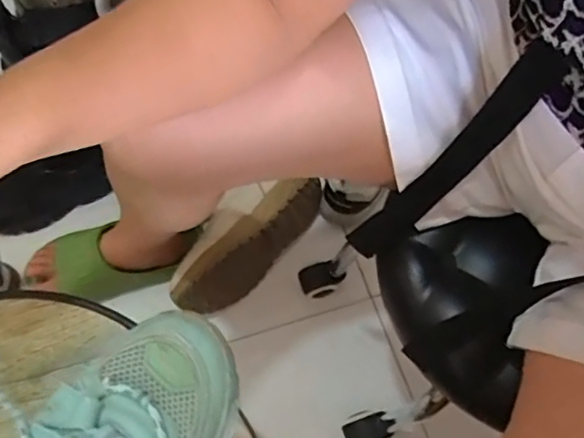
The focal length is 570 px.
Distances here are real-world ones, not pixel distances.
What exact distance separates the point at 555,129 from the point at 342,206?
1.435ft

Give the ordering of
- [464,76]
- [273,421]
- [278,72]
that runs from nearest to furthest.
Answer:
[278,72] → [464,76] → [273,421]

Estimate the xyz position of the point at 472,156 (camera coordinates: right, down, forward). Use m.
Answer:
(0.135, -0.046, 0.447)

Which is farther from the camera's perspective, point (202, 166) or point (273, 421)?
point (273, 421)

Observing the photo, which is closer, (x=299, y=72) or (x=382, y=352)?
(x=299, y=72)

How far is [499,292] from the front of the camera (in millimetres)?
484

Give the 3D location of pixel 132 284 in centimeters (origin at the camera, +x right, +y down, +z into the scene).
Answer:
(-22.5, 9.3, 77.8)

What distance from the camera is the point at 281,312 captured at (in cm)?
80.3

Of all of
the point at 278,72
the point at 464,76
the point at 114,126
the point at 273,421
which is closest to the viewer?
the point at 114,126

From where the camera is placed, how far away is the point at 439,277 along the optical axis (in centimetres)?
50.0

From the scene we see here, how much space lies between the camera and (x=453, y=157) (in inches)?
17.60

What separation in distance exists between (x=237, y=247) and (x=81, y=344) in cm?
37.6

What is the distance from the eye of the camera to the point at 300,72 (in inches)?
15.87

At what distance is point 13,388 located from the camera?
345 mm

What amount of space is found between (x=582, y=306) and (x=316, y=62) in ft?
0.818

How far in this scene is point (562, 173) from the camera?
1.331ft

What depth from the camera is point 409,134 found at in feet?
1.491

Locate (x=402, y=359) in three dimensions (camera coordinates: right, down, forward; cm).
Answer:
(14.9, 19.3, 78.8)

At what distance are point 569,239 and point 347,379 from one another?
40.8cm

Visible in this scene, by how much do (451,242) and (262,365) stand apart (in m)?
0.370

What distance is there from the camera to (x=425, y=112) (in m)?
0.447

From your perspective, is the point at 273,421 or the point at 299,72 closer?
the point at 299,72

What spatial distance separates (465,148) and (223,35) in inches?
7.97
